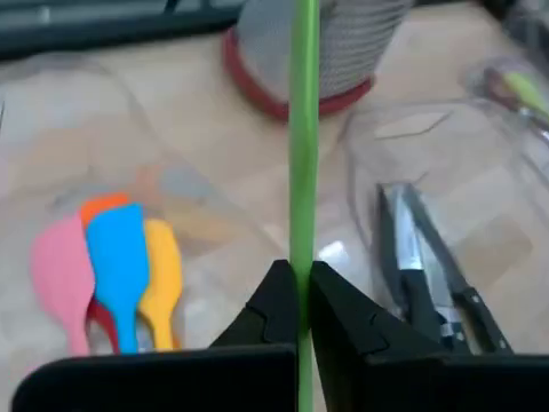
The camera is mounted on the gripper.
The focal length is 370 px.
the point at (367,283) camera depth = 29.5 cm
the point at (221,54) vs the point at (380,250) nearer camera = the point at (380,250)
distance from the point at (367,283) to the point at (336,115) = 17.0 cm
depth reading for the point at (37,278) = 21.0 cm
